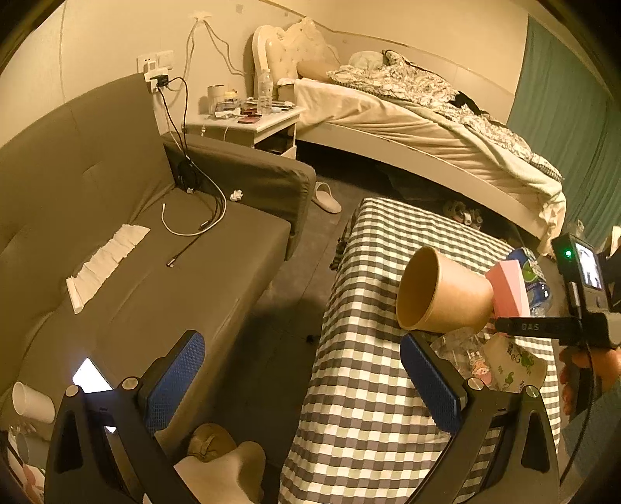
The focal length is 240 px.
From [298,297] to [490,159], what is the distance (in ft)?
3.933

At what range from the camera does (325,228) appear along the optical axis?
3.615 ft

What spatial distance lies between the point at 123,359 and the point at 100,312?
0.457 ft

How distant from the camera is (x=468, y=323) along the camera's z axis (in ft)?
0.611

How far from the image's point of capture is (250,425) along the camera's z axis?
0.563m

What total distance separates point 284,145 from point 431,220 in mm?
993

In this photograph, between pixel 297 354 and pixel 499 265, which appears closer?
pixel 499 265

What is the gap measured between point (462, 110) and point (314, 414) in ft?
5.525

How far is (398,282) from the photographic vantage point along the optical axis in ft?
0.913

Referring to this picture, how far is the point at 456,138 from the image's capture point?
90.1 centimetres

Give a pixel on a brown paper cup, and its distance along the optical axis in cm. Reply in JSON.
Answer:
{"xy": [443, 295], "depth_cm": 18.0}

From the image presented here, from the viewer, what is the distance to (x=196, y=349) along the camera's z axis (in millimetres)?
98

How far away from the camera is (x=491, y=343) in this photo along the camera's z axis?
0.184m

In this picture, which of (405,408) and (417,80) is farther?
(417,80)

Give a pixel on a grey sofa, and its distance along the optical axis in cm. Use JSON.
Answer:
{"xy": [117, 240], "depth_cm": 52.9}

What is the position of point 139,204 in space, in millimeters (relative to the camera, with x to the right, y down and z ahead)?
(-512, -193, 615)

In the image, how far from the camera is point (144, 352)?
0.372 meters

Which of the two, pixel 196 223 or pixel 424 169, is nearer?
pixel 196 223

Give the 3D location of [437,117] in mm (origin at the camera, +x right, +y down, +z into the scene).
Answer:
(704, -766, 907)
